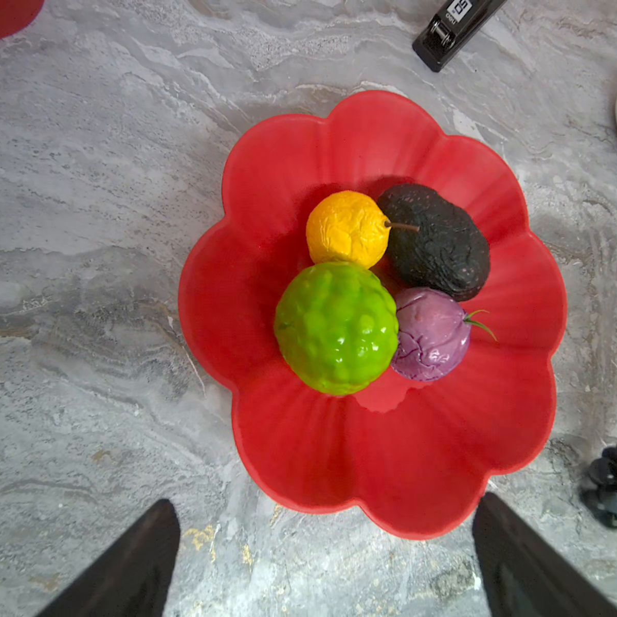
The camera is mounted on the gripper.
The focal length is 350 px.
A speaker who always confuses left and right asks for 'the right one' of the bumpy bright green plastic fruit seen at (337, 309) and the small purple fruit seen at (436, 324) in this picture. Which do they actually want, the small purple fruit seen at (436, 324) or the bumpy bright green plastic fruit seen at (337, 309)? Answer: the bumpy bright green plastic fruit
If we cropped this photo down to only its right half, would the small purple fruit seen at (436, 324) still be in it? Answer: yes
